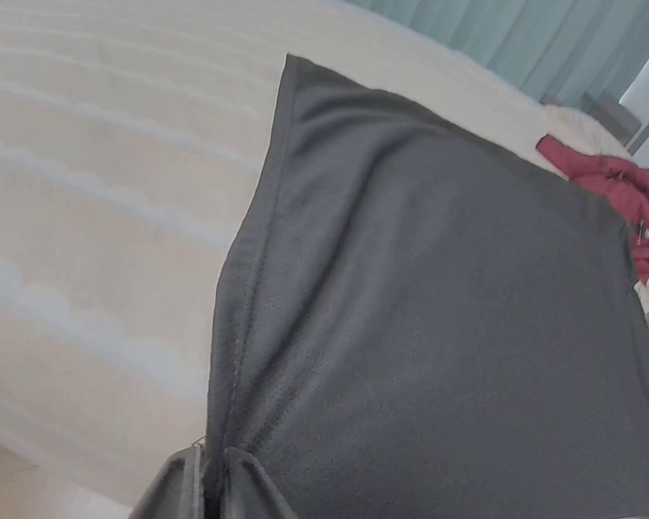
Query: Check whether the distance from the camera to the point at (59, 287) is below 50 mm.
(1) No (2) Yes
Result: 1
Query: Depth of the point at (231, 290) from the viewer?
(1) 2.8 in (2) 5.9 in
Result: 2
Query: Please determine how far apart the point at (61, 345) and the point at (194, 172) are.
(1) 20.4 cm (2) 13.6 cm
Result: 2
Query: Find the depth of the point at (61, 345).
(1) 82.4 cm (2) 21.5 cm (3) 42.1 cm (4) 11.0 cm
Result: 4
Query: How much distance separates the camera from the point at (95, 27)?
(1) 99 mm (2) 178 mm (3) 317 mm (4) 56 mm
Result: 3
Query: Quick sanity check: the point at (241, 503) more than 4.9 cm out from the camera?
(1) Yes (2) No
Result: 1
